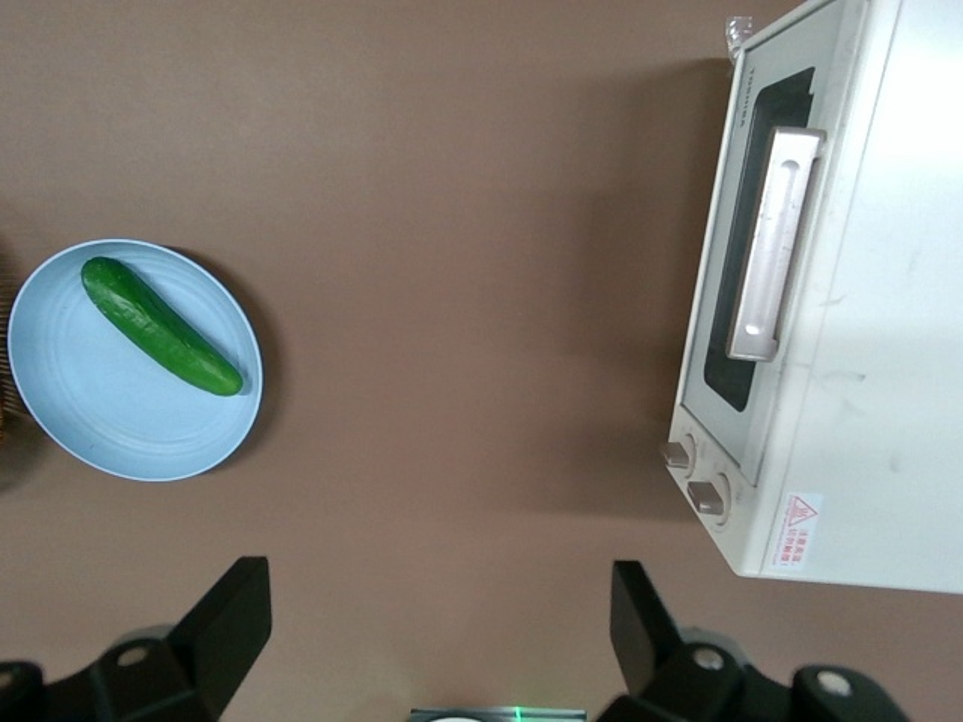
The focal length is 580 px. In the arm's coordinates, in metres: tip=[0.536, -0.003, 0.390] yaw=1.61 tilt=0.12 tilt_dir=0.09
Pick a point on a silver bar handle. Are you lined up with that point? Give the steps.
Silver bar handle: pixel (793, 149)
Spot straight below the gripper: (476, 316)
Error right in the picture ≈ 0.183 m
Error up in the picture ≈ 0.123 m
Picture right, in the arm's axes = (cos(yaw), sin(yaw)) = (cos(1.61), sin(1.61)) = (-0.039, 0.999)
Picture up, in the arm's axes = (-sin(yaw), cos(yaw)) = (-0.999, -0.039)
Move = error right × picture right + error up × picture up = 0.183 × (-0.039, 0.999) + 0.123 × (-0.999, -0.039) = (-0.130, 0.178) m
Goal = tip + move = (0.536, -0.003) + (-0.130, 0.178) = (0.406, 0.175) m
Distance to move = √((-0.130)² + 0.178²) = 0.220 m
Lined up (within 0.02 m)? 0.220 ≥ 0.02, so no
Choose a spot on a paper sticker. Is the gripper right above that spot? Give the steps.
Paper sticker: pixel (801, 512)
Spot straight below the gripper: (476, 316)
Error right in the picture ≈ 0.203 m
Error up in the picture ≈ -0.092 m
Picture right, in the arm's axes = (cos(yaw), sin(yaw)) = (cos(1.61), sin(1.61)) = (-0.039, 0.999)
Picture up, in the arm's axes = (-sin(yaw), cos(yaw)) = (-0.999, -0.039)
Move = error right × picture right + error up × picture up = 0.203 × (-0.039, 0.999) + (-0.092) × (-0.999, -0.039) = (0.084, 0.206) m
Goal = tip + move = (0.536, -0.003) + (0.084, 0.206) = (0.620, 0.203) m
Distance to move = √(0.084² + 0.206²) = 0.222 m
Lined up (within 0.02 m)? 0.222 ≥ 0.02, so no
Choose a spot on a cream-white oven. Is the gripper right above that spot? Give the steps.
Cream-white oven: pixel (814, 450)
Spot straight below the gripper: (476, 316)
Error right in the picture ≈ 0.205 m
Error up in the picture ≈ -0.051 m
Picture right, in the arm's axes = (cos(yaw), sin(yaw)) = (cos(1.61), sin(1.61)) = (-0.039, 0.999)
Picture up, in the arm's axes = (-sin(yaw), cos(yaw)) = (-0.999, -0.039)
Move = error right × picture right + error up × picture up = 0.205 × (-0.039, 0.999) + (-0.051) × (-0.999, -0.039) = (0.043, 0.207) m
Goal = tip + move = (0.536, -0.003) + (0.043, 0.207) = (0.579, 0.204) m
Distance to move = √(0.043² + 0.207²) = 0.211 m
Lined up (within 0.02 m)? 0.211 ≥ 0.02, so no
